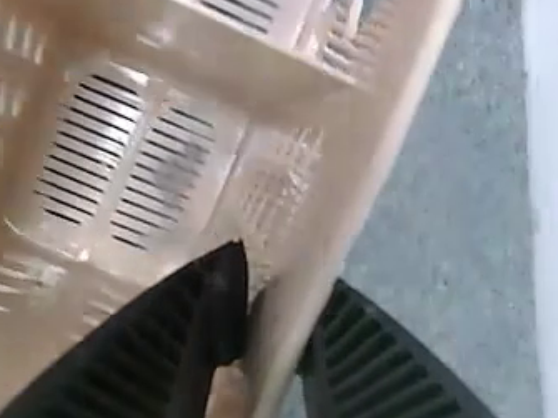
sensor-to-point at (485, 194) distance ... 15 in
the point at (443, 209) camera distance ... 14 in
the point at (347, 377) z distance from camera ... 4 in
